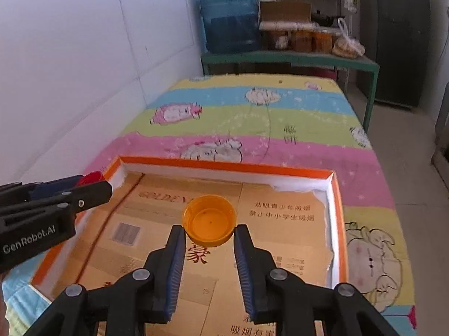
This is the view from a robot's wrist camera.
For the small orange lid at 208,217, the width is 3.0 centimeters.
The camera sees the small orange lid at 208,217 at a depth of 13.1 centimeters.
